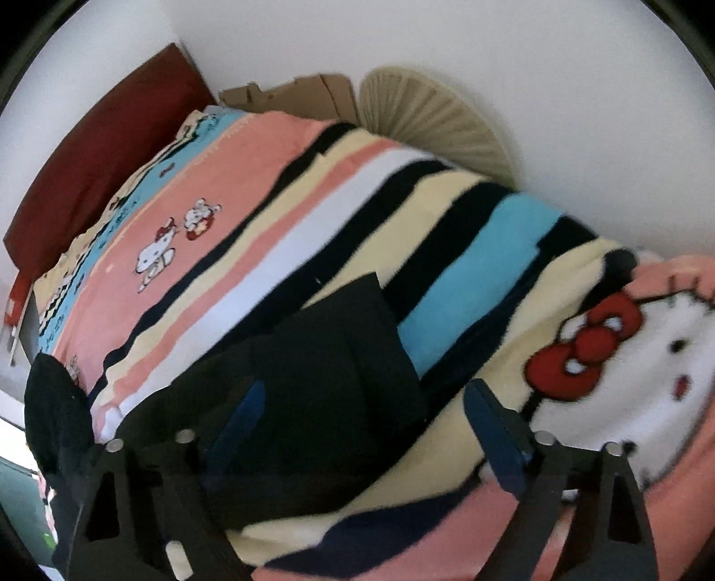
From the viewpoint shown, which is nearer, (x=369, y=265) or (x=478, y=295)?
(x=478, y=295)

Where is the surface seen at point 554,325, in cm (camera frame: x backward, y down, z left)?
(-13.8, 1.1, -11.4)

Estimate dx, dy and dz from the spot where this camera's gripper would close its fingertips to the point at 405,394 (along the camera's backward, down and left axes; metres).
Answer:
(-0.030, 0.016, -0.023)

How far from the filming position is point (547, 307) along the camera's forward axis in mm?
145

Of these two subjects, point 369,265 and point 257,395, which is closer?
point 257,395

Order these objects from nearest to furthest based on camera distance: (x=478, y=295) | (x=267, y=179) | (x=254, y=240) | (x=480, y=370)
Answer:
(x=480, y=370), (x=478, y=295), (x=254, y=240), (x=267, y=179)

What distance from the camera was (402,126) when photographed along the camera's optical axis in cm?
34.8

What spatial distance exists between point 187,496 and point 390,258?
0.218 m

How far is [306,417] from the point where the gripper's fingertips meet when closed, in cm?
5.9

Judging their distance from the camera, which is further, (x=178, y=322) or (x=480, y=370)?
(x=178, y=322)

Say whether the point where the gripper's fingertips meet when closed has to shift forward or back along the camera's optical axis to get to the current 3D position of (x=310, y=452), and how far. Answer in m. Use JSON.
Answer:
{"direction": "forward", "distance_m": 0.022}

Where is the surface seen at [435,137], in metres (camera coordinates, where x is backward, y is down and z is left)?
(-0.317, -0.230, -0.095)

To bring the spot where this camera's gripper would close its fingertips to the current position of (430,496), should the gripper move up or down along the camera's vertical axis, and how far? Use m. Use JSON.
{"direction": "down", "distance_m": 0.059}

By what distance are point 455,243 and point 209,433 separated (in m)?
0.209

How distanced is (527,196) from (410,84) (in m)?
0.220

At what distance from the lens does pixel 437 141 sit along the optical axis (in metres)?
0.320

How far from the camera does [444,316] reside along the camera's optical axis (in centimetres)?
19.5

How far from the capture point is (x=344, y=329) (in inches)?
7.27

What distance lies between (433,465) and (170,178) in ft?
3.279

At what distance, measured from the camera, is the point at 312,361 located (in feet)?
0.582

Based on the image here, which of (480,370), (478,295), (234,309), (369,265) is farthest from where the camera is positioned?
(234,309)

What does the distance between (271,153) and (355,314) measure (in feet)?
1.363

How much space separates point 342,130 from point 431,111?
12.4cm

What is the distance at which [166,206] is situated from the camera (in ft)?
1.821

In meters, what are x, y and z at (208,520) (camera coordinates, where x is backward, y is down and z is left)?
(-0.039, 0.047, 0.034)

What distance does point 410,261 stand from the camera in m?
0.224

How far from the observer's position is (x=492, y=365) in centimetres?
15.1
